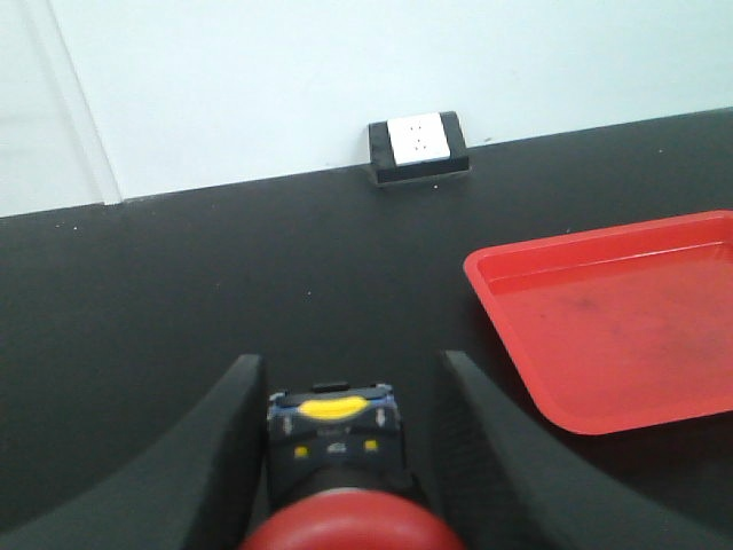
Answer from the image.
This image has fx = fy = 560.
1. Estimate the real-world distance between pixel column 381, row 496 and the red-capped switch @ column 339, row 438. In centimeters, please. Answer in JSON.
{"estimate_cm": 2.1}
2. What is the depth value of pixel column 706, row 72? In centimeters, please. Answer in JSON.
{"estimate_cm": 95.4}
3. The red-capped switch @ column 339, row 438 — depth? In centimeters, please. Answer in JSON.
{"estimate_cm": 10.6}
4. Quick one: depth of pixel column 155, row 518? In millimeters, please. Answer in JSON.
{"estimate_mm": 61}
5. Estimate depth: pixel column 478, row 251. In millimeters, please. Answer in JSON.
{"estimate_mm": 629}
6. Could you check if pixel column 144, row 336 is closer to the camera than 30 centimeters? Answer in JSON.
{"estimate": false}
